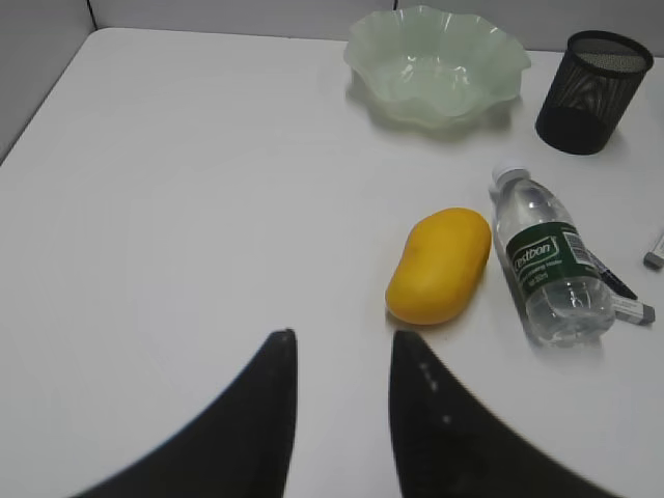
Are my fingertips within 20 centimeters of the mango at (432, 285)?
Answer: No
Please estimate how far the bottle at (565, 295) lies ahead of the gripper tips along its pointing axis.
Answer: About 23.0 centimeters
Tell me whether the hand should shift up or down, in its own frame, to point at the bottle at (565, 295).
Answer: Down
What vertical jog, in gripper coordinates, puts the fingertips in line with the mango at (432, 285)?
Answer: Down 9.7 centimeters
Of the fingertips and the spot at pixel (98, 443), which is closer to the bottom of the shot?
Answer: The spot at pixel (98, 443)
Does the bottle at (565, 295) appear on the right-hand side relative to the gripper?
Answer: Yes
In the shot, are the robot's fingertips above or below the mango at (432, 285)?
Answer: Below
